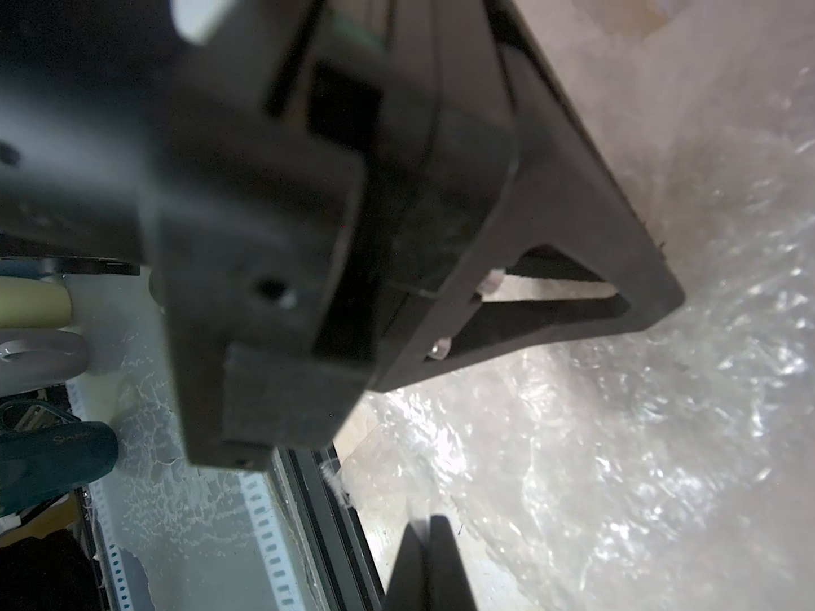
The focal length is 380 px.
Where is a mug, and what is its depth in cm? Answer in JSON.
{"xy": [16, 360], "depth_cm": 46.1}
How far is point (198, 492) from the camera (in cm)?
40.4
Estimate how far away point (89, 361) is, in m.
0.528
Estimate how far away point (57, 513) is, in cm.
67.0
